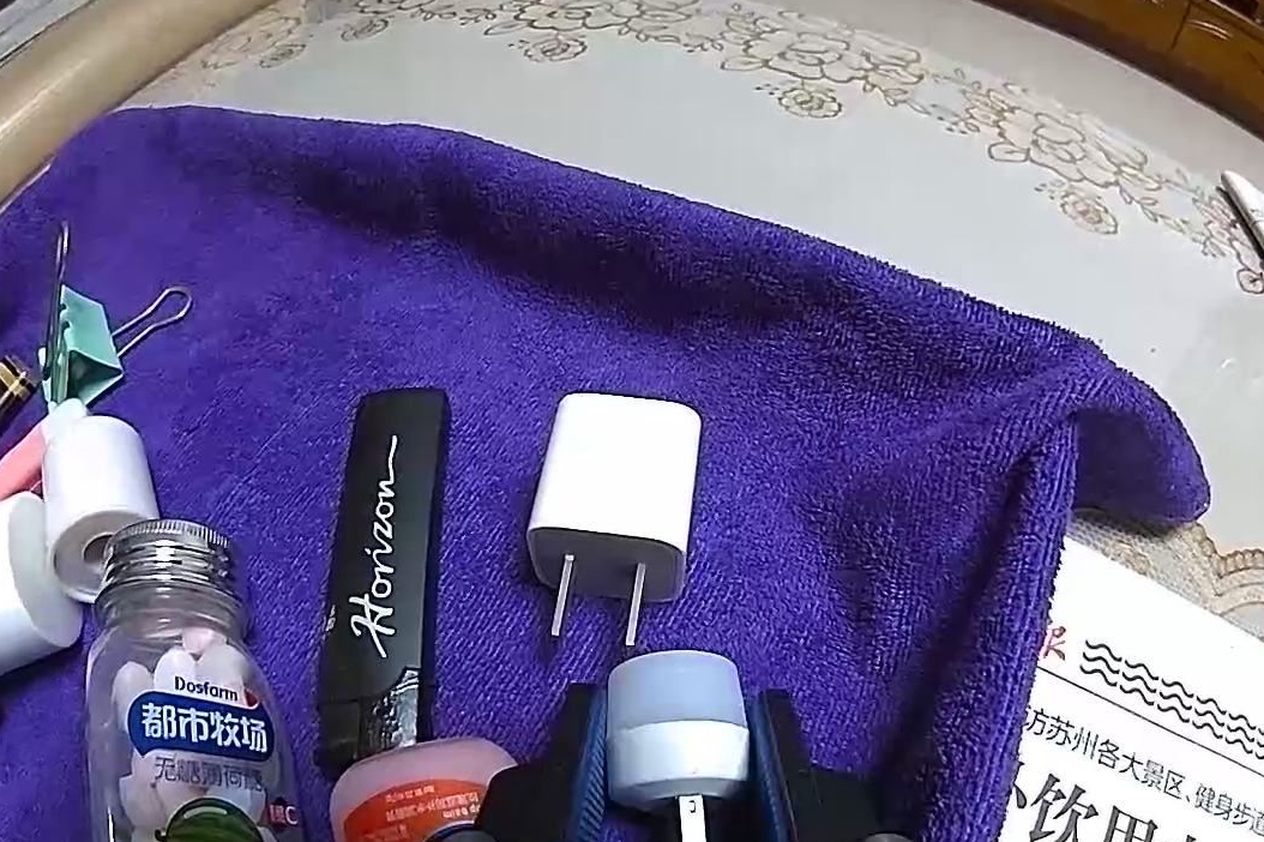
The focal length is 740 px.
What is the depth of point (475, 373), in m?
0.163
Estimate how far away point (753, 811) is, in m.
0.105
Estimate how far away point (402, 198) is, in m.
0.168
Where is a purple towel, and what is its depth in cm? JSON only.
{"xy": [901, 439], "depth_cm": 13.9}
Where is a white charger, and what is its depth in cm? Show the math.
Pixel: (620, 461)
Endpoints: (601, 597), (624, 396)
Size in pixels = sqrt((624 - 601)**2 + (597 - 396)**2) = 202 px
Physical size ~ 3.5 cm
Distance from the camera = focal length * physical size / size in pixels = 740 * 3.5 / 202 = 12.8 cm
